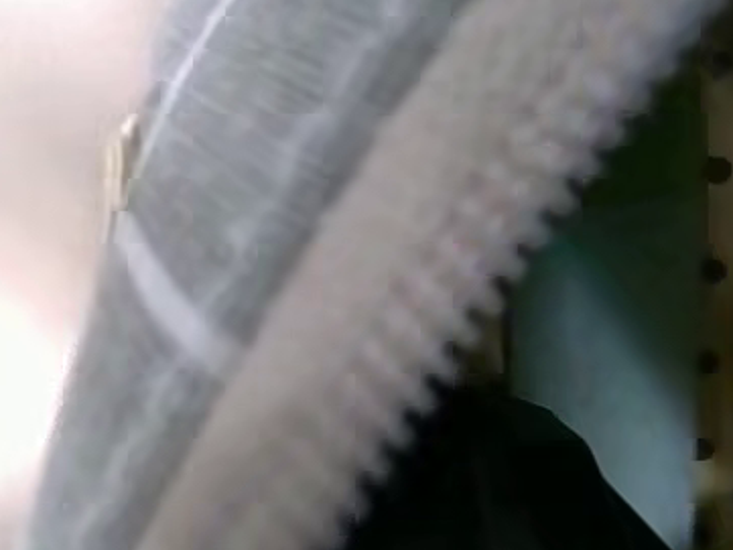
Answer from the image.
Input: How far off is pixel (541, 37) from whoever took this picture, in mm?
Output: 65 mm
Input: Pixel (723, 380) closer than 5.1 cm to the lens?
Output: no
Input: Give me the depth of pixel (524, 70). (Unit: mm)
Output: 65 mm
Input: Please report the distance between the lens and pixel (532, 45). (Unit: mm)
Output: 65 mm
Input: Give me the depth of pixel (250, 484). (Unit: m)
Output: 0.060 m
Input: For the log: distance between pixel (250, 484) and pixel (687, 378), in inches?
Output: 2.5 in
